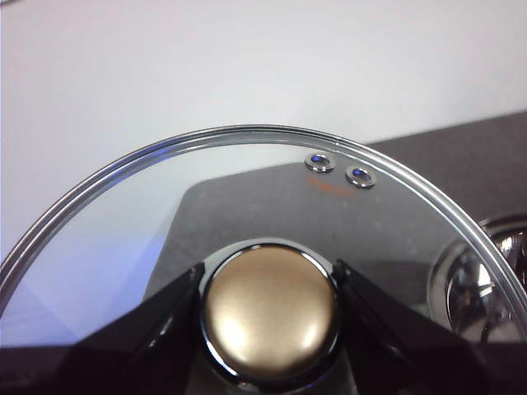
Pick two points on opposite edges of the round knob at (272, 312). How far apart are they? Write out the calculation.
Physical size ≈ 3.5 cm
Opposite edges: (205, 312), (335, 312)
Size in the image = 335 − 205 = 130 px
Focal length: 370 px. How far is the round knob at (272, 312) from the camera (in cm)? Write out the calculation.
Distance from the camera = focal length × physical size / size in the image = 370 × 3.5 / 130 = 10.0 cm
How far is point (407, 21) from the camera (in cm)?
68.2
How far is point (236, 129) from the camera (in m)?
0.212
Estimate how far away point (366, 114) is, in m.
0.800
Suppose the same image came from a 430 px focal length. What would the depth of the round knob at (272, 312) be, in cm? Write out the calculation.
Distance from the camera = focal length × physical size / size in the image = 430 × 3.5 / 130 = 11.6 cm
